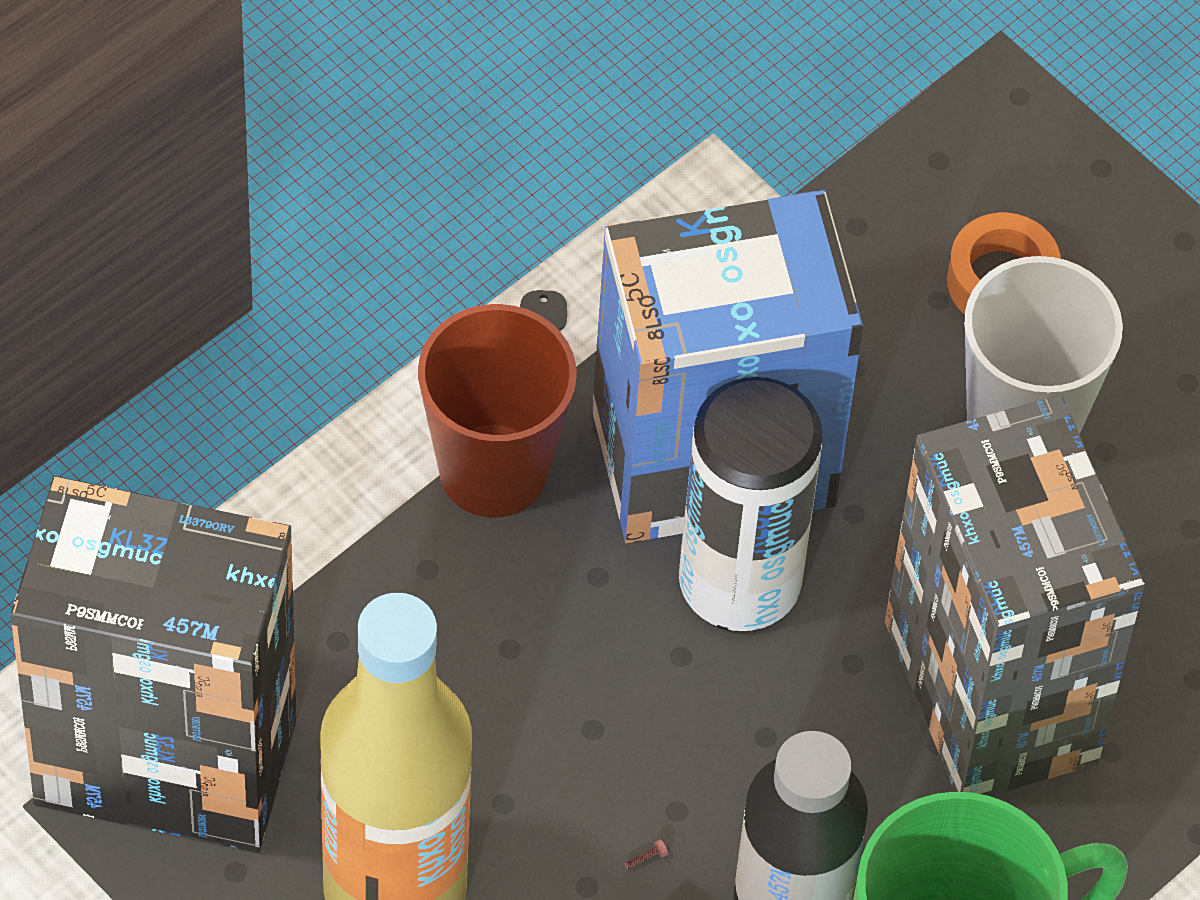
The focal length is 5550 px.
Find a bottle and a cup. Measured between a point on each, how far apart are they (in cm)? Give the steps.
Bottle: pixel (396, 767), depth: about 216.7 cm
Cup: pixel (495, 404), depth: about 240.8 cm
Gap in the image plane: about 14.8 cm
Depth gap = 240.8 - 216.7 = 24.1 cm
Straight-line distance = sqrt(gap in the image plane^2 + depth gap^2) = sqrt(14.8^2 + 24.1^2) = 28.3 cm
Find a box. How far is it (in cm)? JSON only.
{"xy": [1012, 597], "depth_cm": 220.5}
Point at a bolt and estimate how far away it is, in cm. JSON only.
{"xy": [648, 854], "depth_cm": 232.0}
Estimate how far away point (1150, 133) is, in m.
3.24
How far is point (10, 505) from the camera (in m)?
3.09
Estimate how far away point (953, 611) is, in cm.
226.2
